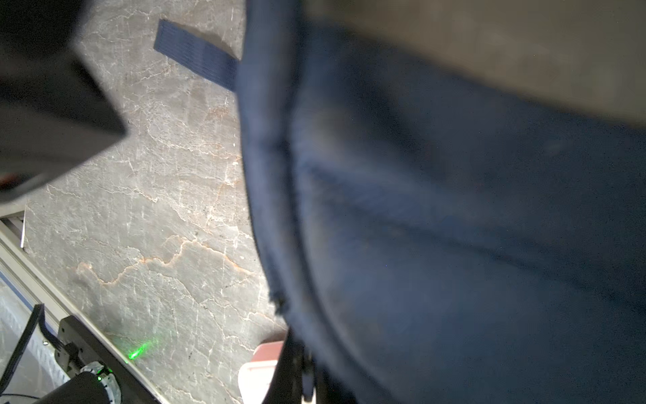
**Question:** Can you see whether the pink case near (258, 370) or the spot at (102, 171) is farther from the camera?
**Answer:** The spot at (102, 171)

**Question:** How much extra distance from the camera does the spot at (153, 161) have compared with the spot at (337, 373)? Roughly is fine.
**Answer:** 16 cm

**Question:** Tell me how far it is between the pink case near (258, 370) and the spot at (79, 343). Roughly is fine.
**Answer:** 28 cm

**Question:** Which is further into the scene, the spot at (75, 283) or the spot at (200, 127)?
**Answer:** The spot at (75, 283)

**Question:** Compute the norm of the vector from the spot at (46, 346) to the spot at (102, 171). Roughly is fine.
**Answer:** 24 cm

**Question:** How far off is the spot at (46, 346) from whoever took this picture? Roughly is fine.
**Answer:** 30 cm

